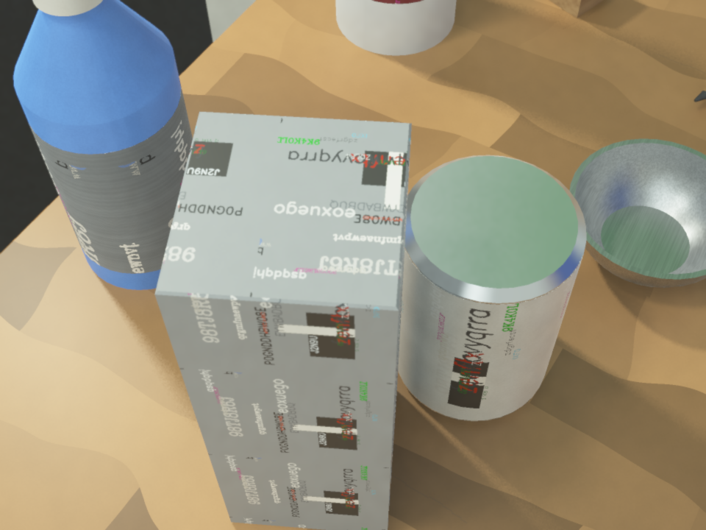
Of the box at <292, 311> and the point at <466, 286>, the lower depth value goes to the box at <292, 311>.
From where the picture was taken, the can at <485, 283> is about 36 cm away.
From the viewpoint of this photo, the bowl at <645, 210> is 51 cm away.
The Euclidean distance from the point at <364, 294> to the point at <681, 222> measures 30 cm.
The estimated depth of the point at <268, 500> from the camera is 39 cm.
